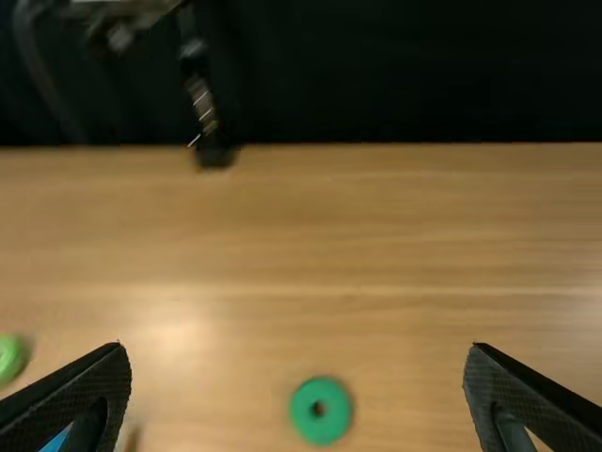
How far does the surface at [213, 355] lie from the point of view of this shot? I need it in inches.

~15.4 in

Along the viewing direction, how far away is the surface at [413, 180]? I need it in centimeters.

~50.2 cm

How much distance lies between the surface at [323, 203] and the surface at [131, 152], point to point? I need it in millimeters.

~316 mm

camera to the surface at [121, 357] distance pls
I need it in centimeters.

~9.0 cm

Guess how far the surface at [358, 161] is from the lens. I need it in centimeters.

~52.7 cm

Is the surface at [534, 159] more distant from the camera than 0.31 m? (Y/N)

Y

